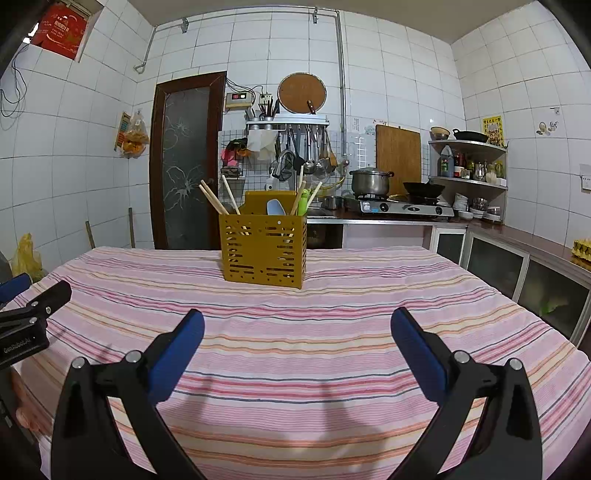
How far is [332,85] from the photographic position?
148.1 cm

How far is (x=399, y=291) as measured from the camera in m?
0.355

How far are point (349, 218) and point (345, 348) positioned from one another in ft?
3.317

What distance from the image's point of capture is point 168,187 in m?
1.617

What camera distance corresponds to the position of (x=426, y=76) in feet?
4.823

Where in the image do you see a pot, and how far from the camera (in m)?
(368, 182), 1.296 m

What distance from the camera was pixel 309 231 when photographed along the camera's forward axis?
1.243m

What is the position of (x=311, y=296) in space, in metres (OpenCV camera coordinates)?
(0.024, 0.087, 0.356)

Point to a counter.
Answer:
[516, 237]

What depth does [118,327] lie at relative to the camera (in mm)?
234

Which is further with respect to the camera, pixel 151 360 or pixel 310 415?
pixel 310 415

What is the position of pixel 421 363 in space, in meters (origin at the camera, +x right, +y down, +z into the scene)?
(0.050, 0.048, 0.071)

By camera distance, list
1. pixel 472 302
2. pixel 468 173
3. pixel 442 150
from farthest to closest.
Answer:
pixel 442 150 → pixel 468 173 → pixel 472 302

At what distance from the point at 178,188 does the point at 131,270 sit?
4.672 feet

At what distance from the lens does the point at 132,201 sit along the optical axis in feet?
5.232

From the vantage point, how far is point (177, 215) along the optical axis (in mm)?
1685

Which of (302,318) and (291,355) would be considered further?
(302,318)

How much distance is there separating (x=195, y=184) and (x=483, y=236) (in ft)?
6.836

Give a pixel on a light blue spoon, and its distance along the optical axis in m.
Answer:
(276, 207), 0.440 m

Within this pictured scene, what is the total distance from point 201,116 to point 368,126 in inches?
52.30

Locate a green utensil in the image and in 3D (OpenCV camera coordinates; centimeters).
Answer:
[301, 203], at (1.0, -7.4, 42.9)
